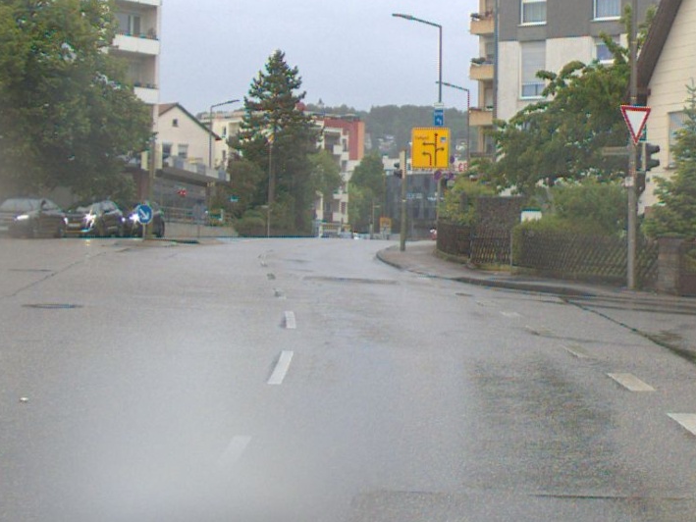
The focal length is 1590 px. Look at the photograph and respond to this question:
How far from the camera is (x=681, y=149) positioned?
3187 cm

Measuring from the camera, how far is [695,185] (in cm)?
3134

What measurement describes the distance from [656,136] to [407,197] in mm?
25089

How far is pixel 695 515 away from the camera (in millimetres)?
8097

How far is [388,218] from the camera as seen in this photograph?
207 ft

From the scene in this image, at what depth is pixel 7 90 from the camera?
72.1 metres

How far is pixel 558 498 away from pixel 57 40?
66831 mm

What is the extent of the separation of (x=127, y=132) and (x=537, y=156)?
132ft

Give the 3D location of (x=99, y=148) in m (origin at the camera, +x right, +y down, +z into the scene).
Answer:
(-11.84, -5.16, 78.25)

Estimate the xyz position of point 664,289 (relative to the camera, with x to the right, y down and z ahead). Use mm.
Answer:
(6202, 555, 30748)

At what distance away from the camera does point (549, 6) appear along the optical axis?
6343 centimetres

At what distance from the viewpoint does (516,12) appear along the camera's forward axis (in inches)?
2537

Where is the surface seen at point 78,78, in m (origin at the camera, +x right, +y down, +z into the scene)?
(-12.21, -7.96, 74.32)

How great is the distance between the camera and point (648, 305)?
87.4 feet

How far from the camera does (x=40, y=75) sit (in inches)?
2880

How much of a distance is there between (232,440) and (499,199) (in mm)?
42490
